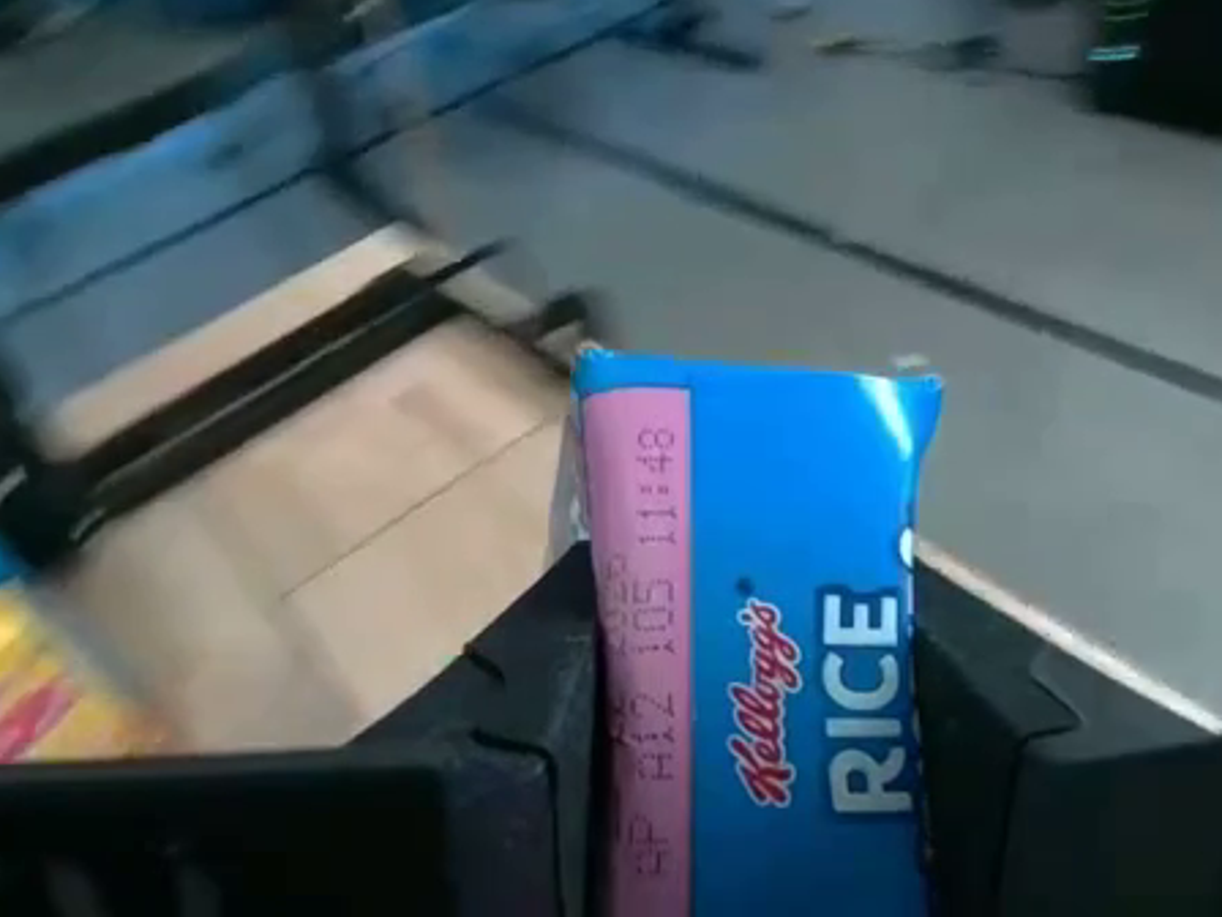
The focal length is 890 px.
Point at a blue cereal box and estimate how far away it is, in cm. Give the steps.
Pixel: (748, 462)
Edge pixels: (606, 634), (909, 634)
Size in the image = 909 - 606 = 303 px
Actual size ≈ 2.8 cm
Depth = focal length × actual size / size in the image = 890 × 2.8 / 303 = 8.2 cm
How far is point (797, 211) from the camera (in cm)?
249.3
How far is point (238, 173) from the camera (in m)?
3.06
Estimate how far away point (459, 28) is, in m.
3.51
